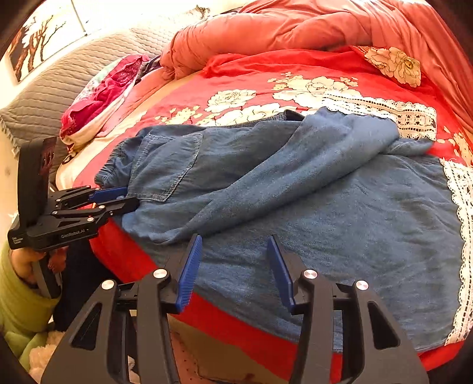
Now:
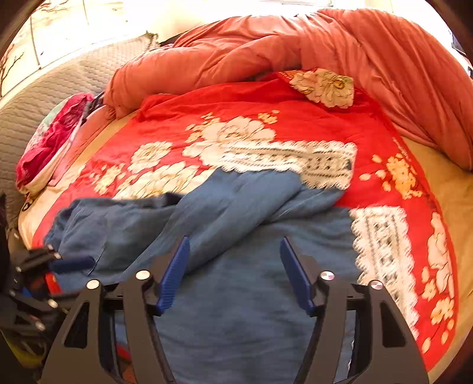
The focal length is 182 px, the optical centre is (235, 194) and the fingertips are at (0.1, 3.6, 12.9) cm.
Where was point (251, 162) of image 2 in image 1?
[351, 109]
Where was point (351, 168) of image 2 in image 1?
[435, 127]
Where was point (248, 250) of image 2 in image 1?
[372, 172]
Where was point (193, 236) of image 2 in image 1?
[322, 152]
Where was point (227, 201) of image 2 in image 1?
[346, 129]
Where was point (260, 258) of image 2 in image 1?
[382, 182]
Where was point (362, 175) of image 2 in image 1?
[439, 139]
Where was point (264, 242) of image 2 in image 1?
[383, 168]
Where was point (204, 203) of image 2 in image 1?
[327, 125]
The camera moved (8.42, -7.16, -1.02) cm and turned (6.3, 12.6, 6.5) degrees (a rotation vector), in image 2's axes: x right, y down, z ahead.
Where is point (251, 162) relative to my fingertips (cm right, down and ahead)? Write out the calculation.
Match in image 1: (351, 109)
Lens distortion: too large to triangulate
Depth ~ 26.1 cm
Right of the camera = (x - centre x) * depth / focal length = (251 - 235) * 26.1 / 182 = 2.3 cm
Down from the camera = (y - centre y) * depth / focal length = (162 - 194) * 26.1 / 182 = -4.6 cm
From the fingertips = (right, down, depth) - fingertips = (2.3, -4.6, 26.1) - (0.1, 3.6, 12.9) = (2.2, -8.2, 13.2) cm
Between the fingers? no
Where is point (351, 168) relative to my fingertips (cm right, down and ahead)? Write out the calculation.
Match in image 1: (435, 127)
Lens distortion: too large to triangulate
Depth ~ 18.6 cm
Right of the camera ~ 14.2 cm
Down from the camera ~ -3.1 cm
From the fingertips = (right, down, depth) - fingertips = (14.2, -3.1, 18.6) - (0.1, 3.6, 12.9) = (14.1, -6.7, 5.7) cm
Between the fingers? no
